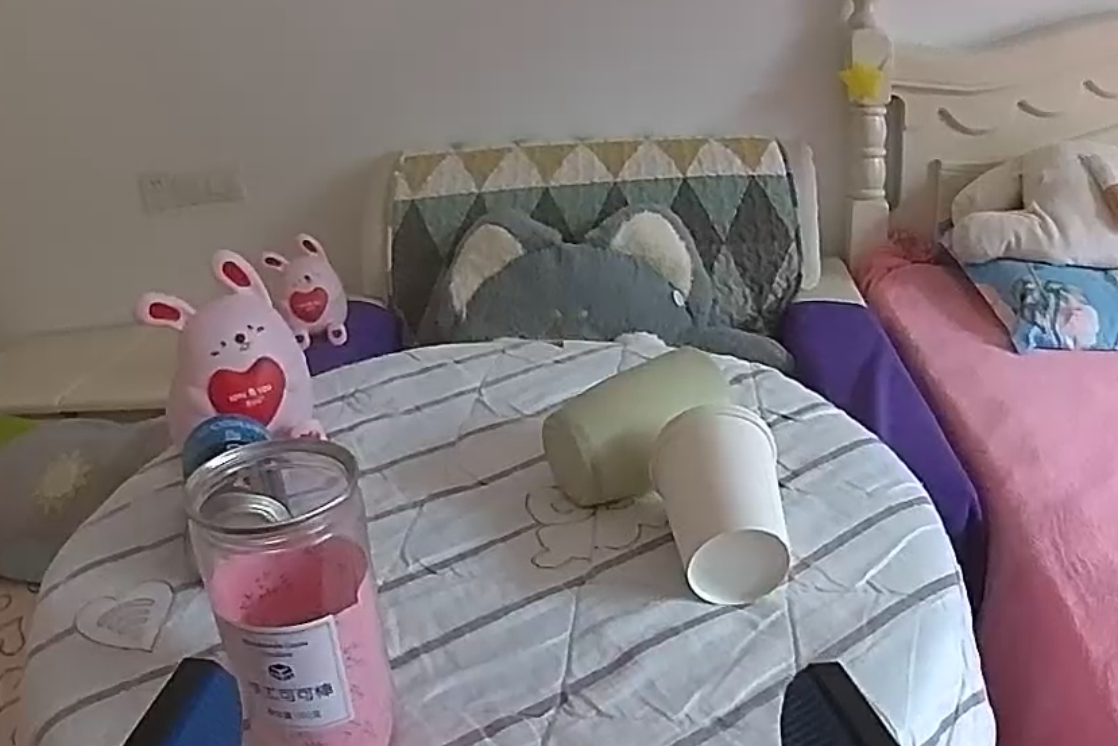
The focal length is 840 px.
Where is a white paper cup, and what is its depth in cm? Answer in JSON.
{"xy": [714, 460], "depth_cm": 42.3}
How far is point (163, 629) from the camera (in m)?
0.430
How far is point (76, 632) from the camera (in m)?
0.432
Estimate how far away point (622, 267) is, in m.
1.174
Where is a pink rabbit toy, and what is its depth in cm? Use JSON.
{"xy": [242, 363], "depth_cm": 57.1}
